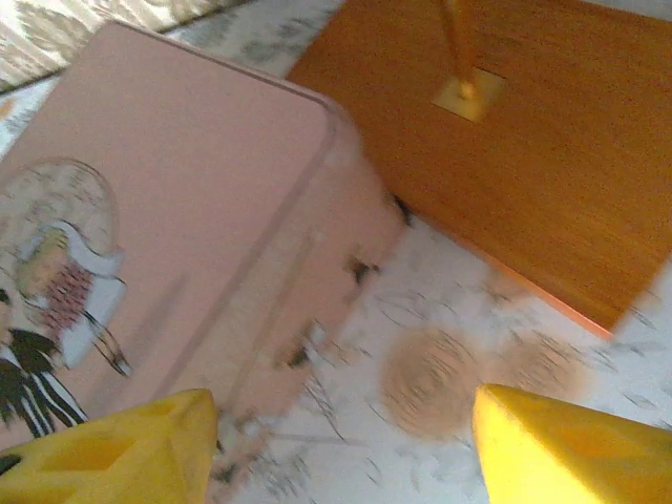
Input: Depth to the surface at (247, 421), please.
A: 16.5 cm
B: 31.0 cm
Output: A
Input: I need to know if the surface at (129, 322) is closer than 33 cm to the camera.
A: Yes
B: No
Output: A
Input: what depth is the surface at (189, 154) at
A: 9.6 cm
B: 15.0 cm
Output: B
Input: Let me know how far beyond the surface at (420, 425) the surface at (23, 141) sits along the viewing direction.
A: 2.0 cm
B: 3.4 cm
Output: B
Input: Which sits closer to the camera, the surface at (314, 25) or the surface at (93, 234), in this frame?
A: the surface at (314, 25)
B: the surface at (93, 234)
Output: B
